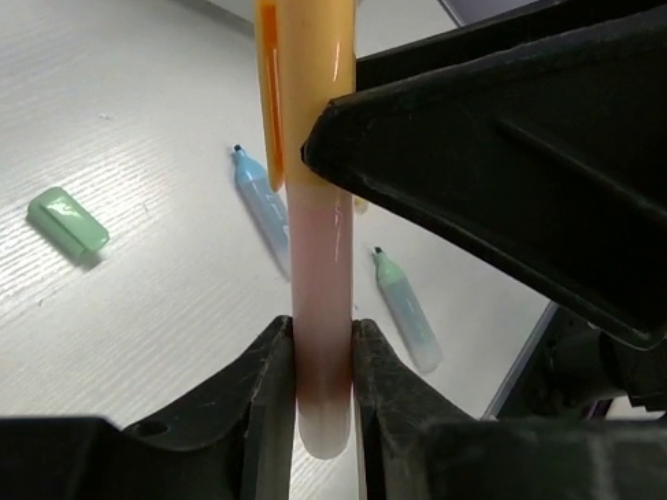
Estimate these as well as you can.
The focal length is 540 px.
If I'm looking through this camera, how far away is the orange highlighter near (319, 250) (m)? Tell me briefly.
0.114 m.
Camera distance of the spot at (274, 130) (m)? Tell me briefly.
The camera is 0.114 m from the spot at (274, 130).
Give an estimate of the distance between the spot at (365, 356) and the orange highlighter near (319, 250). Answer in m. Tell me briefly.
roughly 0.024 m
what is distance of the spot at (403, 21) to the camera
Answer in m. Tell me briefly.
Approximately 0.567 m.
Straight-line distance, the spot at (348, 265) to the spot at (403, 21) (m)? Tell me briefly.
Close to 0.513 m.
